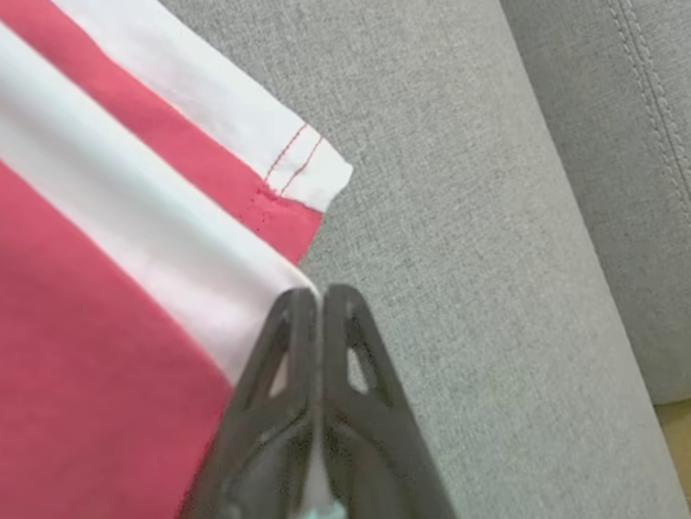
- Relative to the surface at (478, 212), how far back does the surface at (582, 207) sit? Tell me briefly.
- The gap is 16.0 centimeters.
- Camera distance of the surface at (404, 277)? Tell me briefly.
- Its depth is about 19.9 centimeters.
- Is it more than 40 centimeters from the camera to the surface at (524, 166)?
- Nope
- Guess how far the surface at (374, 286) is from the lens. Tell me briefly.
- Maybe 19.1 centimeters.
